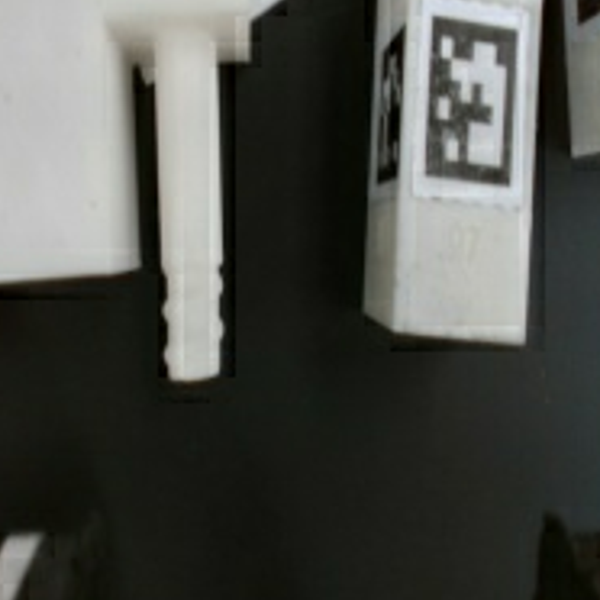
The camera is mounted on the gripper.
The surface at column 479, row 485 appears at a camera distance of 14.8 cm.
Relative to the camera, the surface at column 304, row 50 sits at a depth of 13.9 cm.
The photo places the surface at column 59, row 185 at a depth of 10.7 cm.
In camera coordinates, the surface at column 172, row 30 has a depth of 11.3 cm.
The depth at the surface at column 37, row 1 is 10.5 cm.
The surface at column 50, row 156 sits 10.6 cm from the camera.
